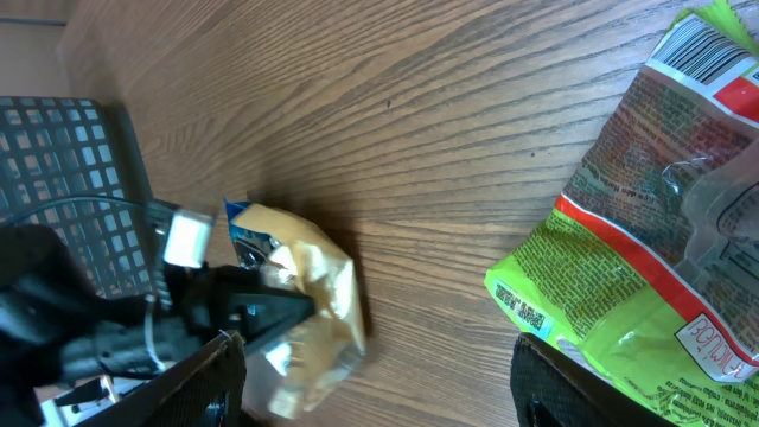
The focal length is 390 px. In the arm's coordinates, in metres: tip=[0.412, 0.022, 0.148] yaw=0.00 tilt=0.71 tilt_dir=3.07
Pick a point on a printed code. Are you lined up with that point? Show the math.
Printed code: pixel (700, 52)
Spot straight below the gripper: (557, 203)
Error right in the image: about 0.040 m
Error up in the image: about 0.071 m
Image right, in the arm's axes = (cos(yaw), sin(yaw)) = (cos(0.00), sin(0.00)) = (1.000, 0.000)
Image up, in the arm's axes = (-sin(yaw), cos(yaw)) = (0.000, 1.000)
Move = error right * image right + error up * image up = 0.040 * (1.000, 0.000) + 0.071 * (0.000, 1.000) = (0.040, 0.071) m
New position = tip + move = (0.412, 0.022) + (0.040, 0.071) = (0.452, 0.093) m
Distance to move = sqrt(0.040^2 + 0.071^2) = 0.081 m
Lined up (within 0.02 m)? 0.081 >= 0.02, so no
